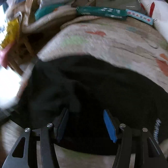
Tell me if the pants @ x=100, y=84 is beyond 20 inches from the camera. No.
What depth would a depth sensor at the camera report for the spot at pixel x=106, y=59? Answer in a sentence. The spot at pixel x=106, y=59 sits about 8.8 inches away.
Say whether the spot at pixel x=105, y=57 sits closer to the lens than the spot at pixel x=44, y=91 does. No.
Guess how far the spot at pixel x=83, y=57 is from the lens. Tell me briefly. 8.1 inches, roughly.
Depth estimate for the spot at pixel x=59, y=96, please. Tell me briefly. About 5.8 inches.
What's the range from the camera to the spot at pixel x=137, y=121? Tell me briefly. About 4.6 inches from the camera.
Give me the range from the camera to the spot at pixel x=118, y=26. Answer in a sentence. The depth is 14.1 inches.
